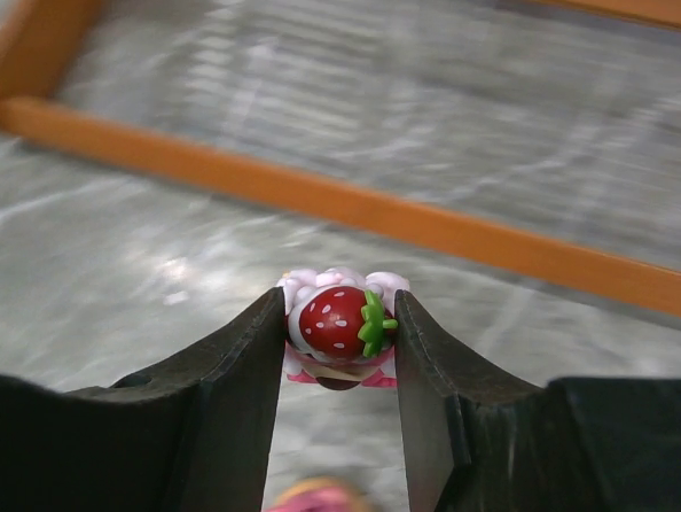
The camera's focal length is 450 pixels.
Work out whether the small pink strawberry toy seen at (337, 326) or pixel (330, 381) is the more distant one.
That's pixel (330, 381).
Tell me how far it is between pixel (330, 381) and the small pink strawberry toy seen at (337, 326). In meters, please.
Just about 0.034 m.
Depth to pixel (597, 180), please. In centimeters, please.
Approximately 24.6 cm.
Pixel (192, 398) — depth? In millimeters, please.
I'd say 66 mm.
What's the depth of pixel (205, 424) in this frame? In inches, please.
2.7 in, roughly.
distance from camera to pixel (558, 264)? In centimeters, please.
Depth: 21.1 cm.
